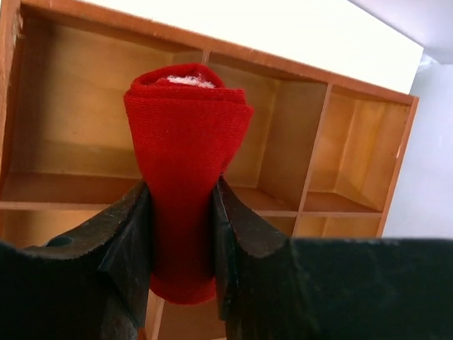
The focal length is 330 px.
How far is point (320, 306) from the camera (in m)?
0.030
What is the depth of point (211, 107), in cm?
10.9
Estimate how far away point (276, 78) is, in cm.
21.6
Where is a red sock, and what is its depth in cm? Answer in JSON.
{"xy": [189, 128], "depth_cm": 11.1}
